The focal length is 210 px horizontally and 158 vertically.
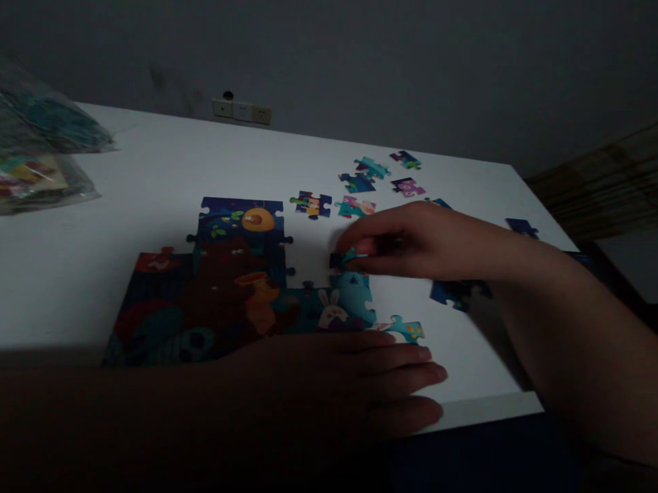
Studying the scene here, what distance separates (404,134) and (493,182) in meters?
1.033

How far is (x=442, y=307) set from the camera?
0.815 ft

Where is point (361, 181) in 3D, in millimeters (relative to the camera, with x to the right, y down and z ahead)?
(45, -126, 313)

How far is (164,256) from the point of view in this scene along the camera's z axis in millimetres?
179

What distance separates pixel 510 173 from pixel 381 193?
12.38 inches

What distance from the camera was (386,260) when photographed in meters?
0.189

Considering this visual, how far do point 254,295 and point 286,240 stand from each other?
0.271ft

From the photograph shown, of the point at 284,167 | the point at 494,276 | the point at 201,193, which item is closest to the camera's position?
the point at 494,276

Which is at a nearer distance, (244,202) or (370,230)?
(370,230)

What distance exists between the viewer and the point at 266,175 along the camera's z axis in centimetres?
26.7

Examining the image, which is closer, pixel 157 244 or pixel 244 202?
pixel 157 244

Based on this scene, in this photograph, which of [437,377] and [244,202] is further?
[244,202]

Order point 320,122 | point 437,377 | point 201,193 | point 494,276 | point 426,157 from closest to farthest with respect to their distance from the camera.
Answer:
1. point 494,276
2. point 437,377
3. point 201,193
4. point 426,157
5. point 320,122

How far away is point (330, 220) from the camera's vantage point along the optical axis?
0.261 meters

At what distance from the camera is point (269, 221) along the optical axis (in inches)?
9.17

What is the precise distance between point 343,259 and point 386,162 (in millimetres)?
248

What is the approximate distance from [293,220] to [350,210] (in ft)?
0.262

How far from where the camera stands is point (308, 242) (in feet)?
0.774

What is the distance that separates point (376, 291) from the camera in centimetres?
23.1

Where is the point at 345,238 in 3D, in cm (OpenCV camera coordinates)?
(1.5, -1.1, 21.0)

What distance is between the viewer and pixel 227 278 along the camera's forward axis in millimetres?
189

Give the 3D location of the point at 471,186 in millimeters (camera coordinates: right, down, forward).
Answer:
(238, -136, 390)

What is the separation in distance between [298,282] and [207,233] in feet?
0.376
